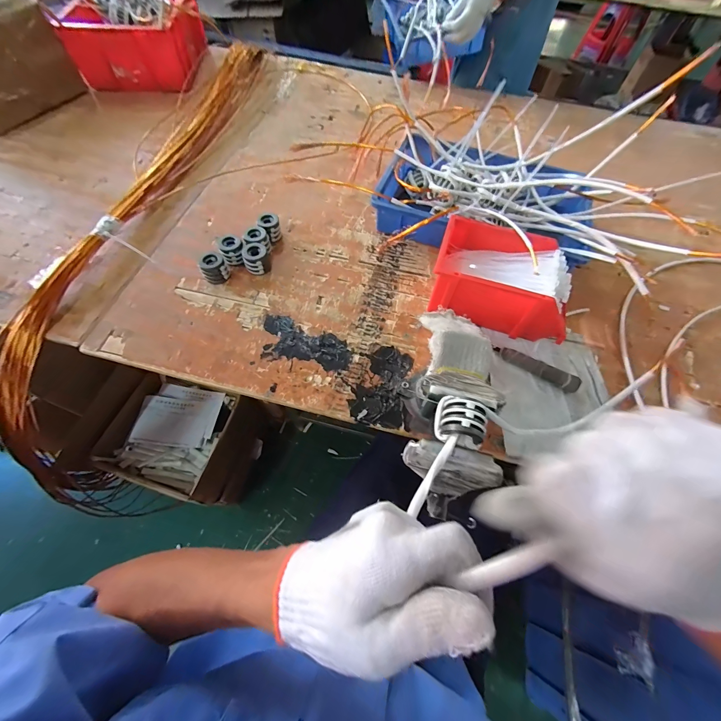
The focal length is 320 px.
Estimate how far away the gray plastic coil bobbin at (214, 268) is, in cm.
60.7
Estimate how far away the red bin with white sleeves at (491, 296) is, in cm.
58.5
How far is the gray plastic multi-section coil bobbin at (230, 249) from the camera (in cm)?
63.0
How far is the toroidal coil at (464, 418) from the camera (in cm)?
36.0
